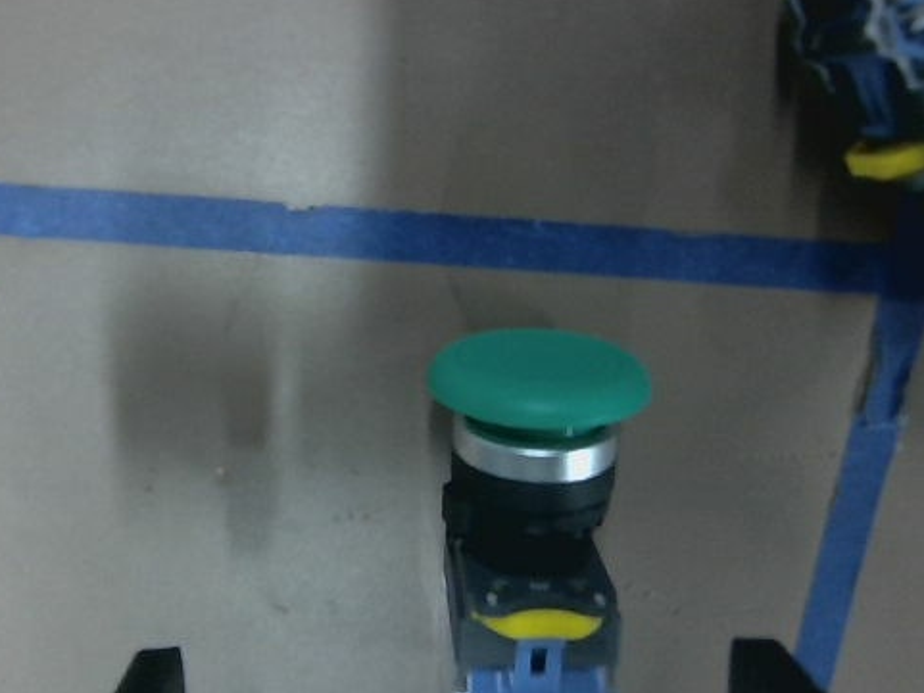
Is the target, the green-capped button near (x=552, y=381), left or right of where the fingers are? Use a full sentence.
With respect to the fingers, the green-capped button near (x=552, y=381) is located on the right.

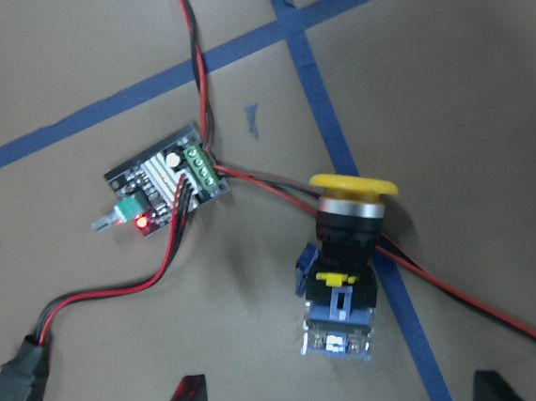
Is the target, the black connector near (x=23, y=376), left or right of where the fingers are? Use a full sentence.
With respect to the fingers, the black connector near (x=23, y=376) is located on the left.

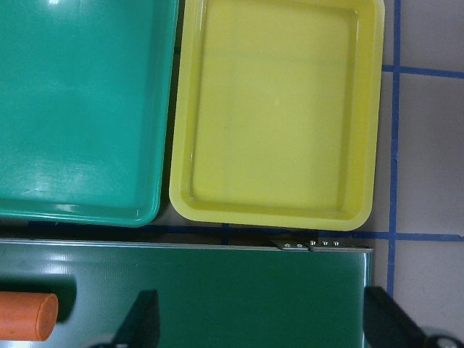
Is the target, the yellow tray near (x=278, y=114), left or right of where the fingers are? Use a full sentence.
With respect to the fingers, the yellow tray near (x=278, y=114) is located on the right.

